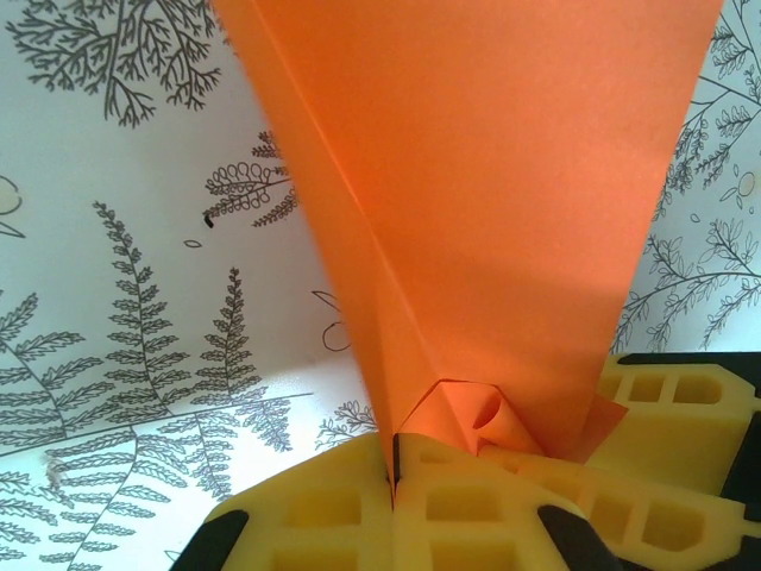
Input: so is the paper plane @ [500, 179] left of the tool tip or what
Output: No
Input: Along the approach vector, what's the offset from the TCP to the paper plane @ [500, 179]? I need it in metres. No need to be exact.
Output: 0.03
